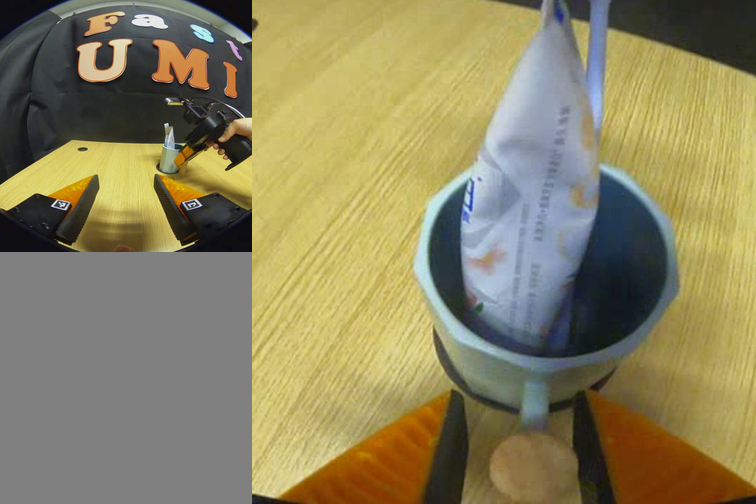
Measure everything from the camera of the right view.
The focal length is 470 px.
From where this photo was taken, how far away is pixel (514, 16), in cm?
39 centimetres.
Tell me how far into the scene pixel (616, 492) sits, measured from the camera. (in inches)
About 4 inches.
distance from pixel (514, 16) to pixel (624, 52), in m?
0.12 metres
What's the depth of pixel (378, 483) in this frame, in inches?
About 4 inches from the camera.
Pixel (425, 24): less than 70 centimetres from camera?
yes
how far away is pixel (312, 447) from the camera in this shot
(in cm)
Roughly 19 centimetres.
